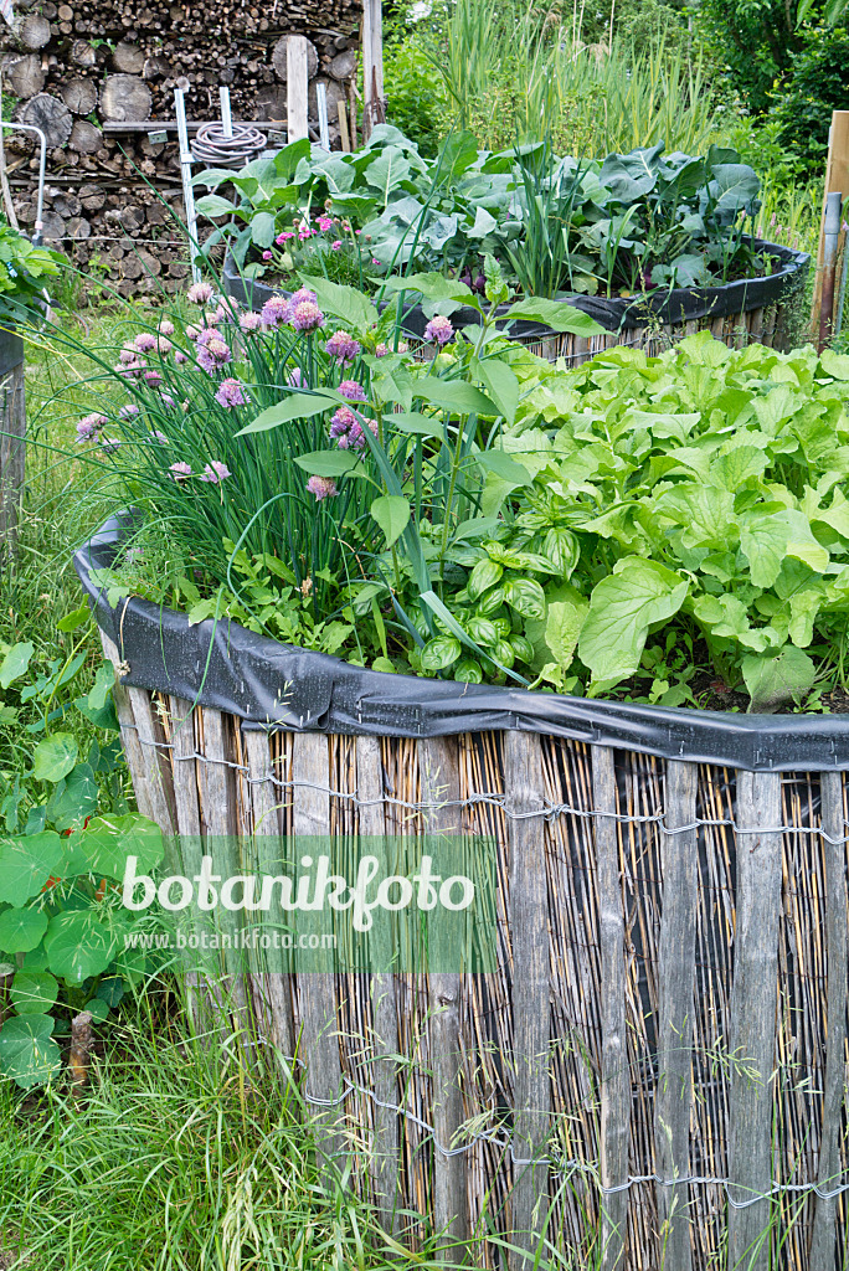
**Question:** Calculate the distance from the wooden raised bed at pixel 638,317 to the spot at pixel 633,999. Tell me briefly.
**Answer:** Around 2.14 m, point to point.

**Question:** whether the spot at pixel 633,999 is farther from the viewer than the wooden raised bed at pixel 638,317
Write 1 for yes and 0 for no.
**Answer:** 0

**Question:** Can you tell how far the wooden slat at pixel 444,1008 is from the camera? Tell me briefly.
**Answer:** Around 2.20 m.

